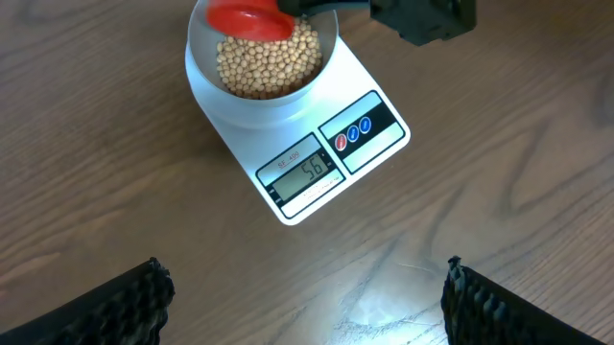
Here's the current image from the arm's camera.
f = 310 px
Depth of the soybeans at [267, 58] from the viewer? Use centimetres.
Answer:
27.7 centimeters
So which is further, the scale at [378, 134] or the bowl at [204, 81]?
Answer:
the scale
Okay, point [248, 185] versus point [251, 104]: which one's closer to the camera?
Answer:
point [251, 104]
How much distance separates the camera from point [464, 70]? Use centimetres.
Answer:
32.6 centimeters
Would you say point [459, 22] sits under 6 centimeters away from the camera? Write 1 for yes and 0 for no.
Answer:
0
